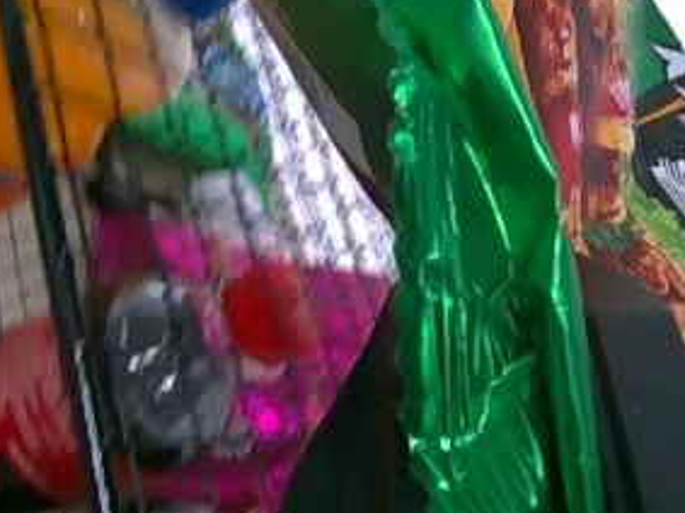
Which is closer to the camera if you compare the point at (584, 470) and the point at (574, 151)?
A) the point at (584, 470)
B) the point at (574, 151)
A
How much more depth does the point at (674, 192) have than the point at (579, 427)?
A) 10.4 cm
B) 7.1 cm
B
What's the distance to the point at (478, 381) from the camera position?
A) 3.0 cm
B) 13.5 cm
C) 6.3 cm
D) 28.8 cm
C
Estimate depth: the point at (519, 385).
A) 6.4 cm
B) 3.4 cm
A
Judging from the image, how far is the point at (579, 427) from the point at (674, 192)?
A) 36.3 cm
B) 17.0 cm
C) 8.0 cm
C
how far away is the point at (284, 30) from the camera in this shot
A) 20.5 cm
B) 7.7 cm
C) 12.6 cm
B
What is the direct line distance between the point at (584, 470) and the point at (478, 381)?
0.9 cm
